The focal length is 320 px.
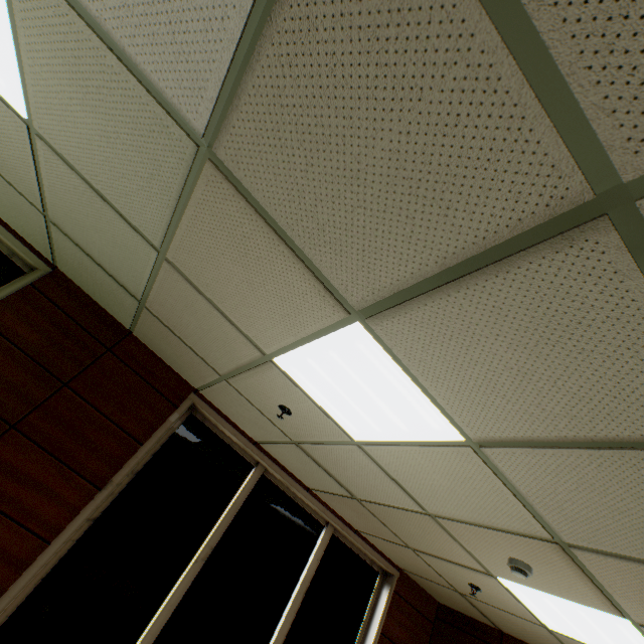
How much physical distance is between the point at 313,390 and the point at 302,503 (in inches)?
113

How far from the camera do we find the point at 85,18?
1.25 meters

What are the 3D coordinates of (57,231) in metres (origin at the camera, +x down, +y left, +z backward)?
(-0.78, 2.28, -2.78)

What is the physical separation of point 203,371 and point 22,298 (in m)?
1.94

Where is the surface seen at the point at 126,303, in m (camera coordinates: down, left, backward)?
(-0.18, 1.89, -3.11)

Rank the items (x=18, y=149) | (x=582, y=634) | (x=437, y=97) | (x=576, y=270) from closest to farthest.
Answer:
(x=437, y=97) < (x=576, y=270) < (x=18, y=149) < (x=582, y=634)

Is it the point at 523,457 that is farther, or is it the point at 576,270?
the point at 523,457

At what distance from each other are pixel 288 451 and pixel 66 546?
2.21 meters

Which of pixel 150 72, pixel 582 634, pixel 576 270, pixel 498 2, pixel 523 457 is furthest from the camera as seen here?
pixel 582 634

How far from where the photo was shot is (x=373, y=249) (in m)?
1.27

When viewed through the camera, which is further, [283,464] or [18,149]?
[283,464]

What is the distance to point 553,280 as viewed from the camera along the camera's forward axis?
101cm

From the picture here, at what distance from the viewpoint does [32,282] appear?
331 centimetres

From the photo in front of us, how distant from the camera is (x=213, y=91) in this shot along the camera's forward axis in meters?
1.16

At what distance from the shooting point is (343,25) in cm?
85

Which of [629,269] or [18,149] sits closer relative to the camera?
[629,269]

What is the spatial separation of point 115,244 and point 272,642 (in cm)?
459

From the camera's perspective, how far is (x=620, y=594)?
2.09 metres

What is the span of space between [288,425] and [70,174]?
2.54 metres

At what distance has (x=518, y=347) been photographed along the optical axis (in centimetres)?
124

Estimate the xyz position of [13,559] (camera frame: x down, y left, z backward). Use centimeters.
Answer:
(200, 259, -271)

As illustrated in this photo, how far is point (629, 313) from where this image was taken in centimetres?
97

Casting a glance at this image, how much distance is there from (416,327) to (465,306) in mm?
253
